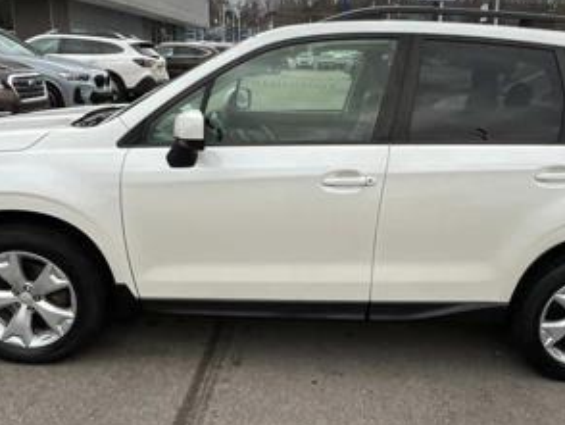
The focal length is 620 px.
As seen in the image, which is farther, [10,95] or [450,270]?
[10,95]

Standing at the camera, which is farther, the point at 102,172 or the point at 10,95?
the point at 10,95

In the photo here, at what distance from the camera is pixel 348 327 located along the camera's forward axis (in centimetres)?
379

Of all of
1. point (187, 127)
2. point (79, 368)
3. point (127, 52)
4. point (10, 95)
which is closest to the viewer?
point (187, 127)

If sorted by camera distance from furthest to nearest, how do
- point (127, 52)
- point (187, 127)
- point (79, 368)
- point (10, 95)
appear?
point (127, 52) → point (10, 95) → point (79, 368) → point (187, 127)

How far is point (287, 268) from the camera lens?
3064 millimetres

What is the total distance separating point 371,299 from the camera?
307 centimetres

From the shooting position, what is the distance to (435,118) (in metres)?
2.96

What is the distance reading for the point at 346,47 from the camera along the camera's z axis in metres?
3.10

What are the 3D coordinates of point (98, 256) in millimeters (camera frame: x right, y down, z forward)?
(-918, 227, 3182)

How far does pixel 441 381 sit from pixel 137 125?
6.68 ft

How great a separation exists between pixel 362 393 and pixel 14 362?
5.99 feet

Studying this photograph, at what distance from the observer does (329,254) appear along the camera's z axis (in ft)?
9.93

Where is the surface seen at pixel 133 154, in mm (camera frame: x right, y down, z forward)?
(-702, -272, 3012)

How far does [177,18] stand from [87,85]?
53.4 m

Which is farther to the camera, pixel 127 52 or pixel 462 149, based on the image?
pixel 127 52

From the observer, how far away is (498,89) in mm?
2994

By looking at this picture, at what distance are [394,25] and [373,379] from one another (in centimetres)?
183

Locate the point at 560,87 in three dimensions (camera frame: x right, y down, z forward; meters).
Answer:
(1.38, -0.62, 2.97)

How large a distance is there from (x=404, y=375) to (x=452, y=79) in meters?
1.57

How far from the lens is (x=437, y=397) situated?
3.07 m

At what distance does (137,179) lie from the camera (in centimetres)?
298

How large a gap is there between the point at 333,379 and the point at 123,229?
1318 millimetres
